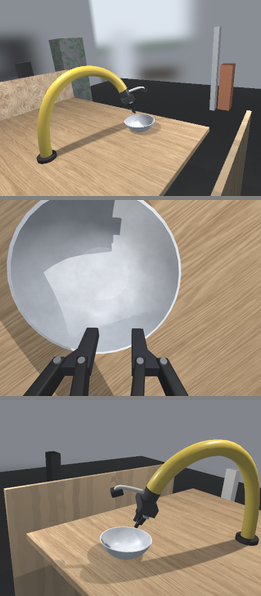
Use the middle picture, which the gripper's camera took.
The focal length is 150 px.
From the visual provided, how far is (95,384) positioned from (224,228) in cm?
35.0

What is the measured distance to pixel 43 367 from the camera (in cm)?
24.5

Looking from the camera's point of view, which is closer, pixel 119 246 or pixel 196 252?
pixel 119 246

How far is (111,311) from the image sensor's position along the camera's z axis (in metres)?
0.230

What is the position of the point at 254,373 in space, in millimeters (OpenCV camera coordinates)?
(321, 193, 383)

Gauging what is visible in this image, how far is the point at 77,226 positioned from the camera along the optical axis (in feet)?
0.582

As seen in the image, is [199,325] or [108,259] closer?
[108,259]

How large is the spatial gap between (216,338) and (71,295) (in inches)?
11.68

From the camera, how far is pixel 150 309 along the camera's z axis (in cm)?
21.6

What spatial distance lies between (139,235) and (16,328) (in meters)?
0.215

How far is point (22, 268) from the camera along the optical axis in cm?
15.5

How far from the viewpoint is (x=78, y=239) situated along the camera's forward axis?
0.191 meters

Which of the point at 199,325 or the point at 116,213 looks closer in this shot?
the point at 116,213

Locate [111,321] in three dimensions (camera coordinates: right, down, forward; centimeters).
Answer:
(-2.8, 3.5, 22.4)

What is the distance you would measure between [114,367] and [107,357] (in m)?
0.025

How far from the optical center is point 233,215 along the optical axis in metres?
0.238

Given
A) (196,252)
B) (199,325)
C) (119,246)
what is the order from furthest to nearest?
1. (199,325)
2. (196,252)
3. (119,246)

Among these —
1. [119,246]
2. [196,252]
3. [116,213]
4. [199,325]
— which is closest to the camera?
[116,213]

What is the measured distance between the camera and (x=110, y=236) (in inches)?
7.86

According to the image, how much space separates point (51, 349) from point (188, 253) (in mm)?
265

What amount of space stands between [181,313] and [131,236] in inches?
6.33

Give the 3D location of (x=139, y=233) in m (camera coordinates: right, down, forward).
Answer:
(0.012, -0.081, 0.189)

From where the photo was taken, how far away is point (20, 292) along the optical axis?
0.508 ft
